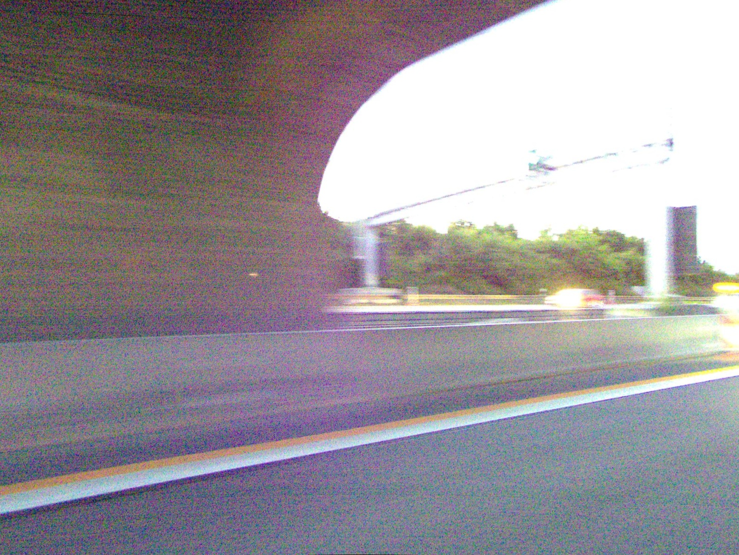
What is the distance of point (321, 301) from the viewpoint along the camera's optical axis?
829 centimetres

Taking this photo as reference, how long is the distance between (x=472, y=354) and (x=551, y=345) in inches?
66.6

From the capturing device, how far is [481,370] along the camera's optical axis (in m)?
6.50

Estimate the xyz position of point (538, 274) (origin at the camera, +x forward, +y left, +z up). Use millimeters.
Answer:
(46599, -17257, 294)

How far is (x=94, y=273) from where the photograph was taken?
6.53 m

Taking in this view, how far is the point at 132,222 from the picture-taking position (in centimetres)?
682

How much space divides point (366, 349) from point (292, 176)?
12.0 ft

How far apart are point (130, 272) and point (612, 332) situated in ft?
27.1

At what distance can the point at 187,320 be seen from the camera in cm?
705

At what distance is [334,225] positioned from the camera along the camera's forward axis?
8.54m

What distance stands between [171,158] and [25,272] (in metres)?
2.49

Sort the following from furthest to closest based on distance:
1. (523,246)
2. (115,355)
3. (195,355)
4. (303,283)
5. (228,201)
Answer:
(523,246)
(303,283)
(228,201)
(195,355)
(115,355)

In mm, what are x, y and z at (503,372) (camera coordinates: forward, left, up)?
(6691, -1971, -1339)

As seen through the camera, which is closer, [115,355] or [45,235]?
[115,355]

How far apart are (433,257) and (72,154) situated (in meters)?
36.4

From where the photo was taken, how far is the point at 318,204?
838 cm

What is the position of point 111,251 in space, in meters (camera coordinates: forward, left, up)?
(6.64, 3.79, 0.37)

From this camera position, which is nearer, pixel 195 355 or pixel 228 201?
pixel 195 355

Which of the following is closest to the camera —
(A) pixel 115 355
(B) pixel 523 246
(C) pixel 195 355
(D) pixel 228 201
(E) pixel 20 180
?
(A) pixel 115 355

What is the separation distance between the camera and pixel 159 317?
6.87 meters

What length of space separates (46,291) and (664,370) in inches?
386

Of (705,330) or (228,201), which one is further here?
(705,330)

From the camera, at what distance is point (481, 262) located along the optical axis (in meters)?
45.0
